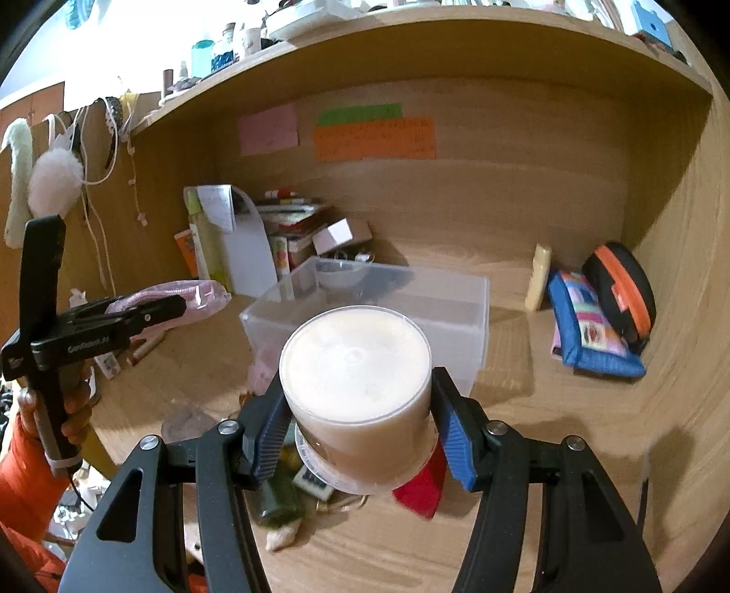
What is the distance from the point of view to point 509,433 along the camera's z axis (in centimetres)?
6.7

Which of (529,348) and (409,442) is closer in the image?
(409,442)

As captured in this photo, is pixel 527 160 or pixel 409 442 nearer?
pixel 409 442

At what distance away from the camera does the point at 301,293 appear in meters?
0.403

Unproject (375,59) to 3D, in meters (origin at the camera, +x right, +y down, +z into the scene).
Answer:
(0.018, -0.285, 0.239)

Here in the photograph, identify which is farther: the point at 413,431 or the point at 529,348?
the point at 529,348

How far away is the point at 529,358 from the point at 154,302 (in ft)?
1.294

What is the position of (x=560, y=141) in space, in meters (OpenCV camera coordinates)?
(0.281, -0.228, 0.273)

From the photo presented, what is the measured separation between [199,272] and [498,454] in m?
0.576

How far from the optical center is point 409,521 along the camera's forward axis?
0.168 metres

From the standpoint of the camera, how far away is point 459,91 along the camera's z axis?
0.981 ft

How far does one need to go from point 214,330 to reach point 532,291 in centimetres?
49.9

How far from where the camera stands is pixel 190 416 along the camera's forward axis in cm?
21.3

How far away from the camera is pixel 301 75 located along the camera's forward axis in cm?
26.8

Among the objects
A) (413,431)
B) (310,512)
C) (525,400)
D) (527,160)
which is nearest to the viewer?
(413,431)

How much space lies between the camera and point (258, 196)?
1.742ft

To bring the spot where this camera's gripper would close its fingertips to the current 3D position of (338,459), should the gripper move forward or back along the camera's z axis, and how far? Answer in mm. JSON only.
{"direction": "back", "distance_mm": 40}

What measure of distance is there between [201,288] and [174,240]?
35.5 centimetres

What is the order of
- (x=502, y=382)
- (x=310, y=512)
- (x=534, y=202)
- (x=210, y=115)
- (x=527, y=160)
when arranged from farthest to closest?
1. (x=210, y=115)
2. (x=534, y=202)
3. (x=527, y=160)
4. (x=502, y=382)
5. (x=310, y=512)

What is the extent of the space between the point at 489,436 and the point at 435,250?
0.412m

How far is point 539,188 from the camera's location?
0.326 meters

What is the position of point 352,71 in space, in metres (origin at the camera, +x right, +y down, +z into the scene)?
(-0.009, -0.304, 0.278)

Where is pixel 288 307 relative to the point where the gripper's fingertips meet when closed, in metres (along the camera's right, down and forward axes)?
(-0.098, -0.030, 0.246)

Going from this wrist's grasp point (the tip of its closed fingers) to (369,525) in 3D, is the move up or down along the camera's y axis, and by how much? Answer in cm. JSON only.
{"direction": "down", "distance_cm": 13.5}

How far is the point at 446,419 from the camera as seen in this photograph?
3.31 inches

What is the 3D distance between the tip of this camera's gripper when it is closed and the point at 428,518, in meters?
0.127

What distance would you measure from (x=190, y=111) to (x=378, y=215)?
14.42 inches
